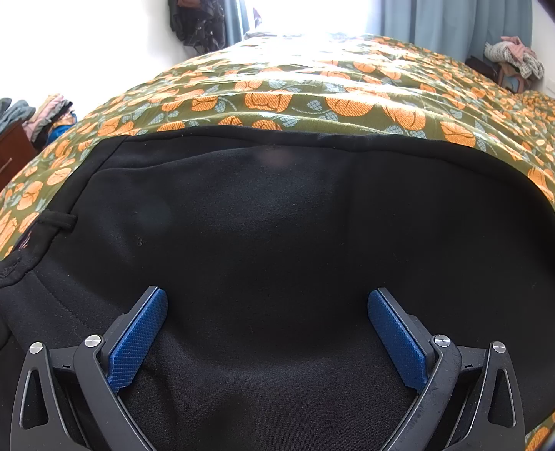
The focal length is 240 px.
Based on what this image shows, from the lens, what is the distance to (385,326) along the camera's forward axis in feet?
0.27

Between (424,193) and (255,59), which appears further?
(255,59)

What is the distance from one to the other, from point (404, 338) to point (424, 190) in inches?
3.72

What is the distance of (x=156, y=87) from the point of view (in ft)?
1.18

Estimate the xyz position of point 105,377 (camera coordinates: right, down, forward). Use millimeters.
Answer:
(-49, 44, 44)

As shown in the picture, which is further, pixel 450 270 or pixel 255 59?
pixel 255 59

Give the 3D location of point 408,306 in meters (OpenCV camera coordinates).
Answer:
(0.061, 0.037, 0.093)

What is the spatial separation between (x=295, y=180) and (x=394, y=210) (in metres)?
0.06

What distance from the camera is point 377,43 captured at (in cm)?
77.4

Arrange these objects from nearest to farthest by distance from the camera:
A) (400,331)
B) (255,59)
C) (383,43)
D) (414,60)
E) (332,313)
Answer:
(400,331), (332,313), (255,59), (414,60), (383,43)

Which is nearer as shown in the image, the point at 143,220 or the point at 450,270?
the point at 450,270

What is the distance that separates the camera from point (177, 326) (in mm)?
91

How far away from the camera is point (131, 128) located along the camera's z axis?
0.741ft

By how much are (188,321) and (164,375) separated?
0.03 m

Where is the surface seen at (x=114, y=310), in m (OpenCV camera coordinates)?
(-0.077, 0.041, 0.089)

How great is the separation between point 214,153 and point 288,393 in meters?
0.14

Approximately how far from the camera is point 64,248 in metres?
0.11

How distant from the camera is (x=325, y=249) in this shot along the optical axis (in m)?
0.11

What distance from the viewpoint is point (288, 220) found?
11.6cm

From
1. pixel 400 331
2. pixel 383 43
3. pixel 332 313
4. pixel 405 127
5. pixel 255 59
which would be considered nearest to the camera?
pixel 400 331

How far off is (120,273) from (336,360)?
0.11 m

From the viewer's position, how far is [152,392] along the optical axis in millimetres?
66

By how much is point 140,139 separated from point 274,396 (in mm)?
213
